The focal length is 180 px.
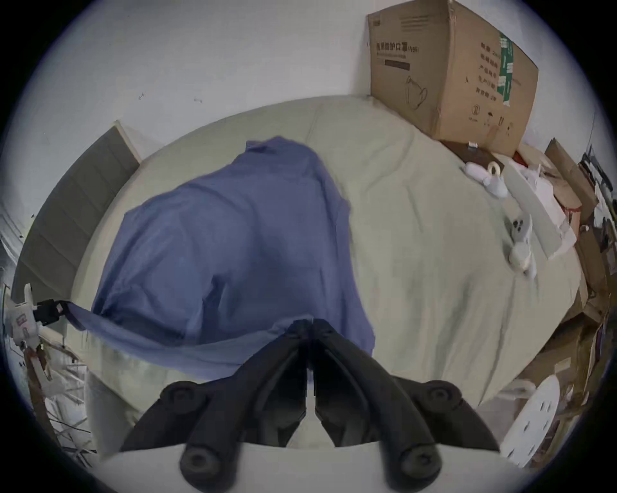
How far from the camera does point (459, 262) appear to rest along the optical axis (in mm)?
211

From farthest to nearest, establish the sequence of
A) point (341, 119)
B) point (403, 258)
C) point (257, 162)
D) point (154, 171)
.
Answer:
1. point (154, 171)
2. point (341, 119)
3. point (257, 162)
4. point (403, 258)

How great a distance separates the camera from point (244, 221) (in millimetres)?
292

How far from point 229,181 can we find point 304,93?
760 mm

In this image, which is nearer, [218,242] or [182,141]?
[218,242]

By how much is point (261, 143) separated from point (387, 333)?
0.46 metres

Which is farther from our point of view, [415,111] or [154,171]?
[154,171]

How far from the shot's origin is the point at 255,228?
0.926ft

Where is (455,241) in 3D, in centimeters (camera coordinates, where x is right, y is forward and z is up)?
(23.4, 23.0, 0.9)

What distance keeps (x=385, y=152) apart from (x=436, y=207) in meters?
0.18

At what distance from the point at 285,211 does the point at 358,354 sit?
0.26 m

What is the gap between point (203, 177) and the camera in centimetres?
38.4

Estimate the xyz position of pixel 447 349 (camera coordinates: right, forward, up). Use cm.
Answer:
(16.8, 15.6, -12.4)

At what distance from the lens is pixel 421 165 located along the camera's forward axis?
0.33 metres

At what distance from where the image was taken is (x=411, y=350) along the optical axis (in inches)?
6.55

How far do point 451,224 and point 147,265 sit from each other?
567 millimetres

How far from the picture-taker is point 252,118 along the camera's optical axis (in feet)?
2.07

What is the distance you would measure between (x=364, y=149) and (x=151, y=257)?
0.52m

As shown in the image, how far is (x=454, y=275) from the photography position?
20.3 cm

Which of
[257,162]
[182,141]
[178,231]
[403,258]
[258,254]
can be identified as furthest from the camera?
[182,141]

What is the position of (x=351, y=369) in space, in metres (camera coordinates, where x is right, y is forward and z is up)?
(0.017, 0.060, -0.048)

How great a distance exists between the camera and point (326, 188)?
30.9 centimetres

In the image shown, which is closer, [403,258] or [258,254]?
[403,258]
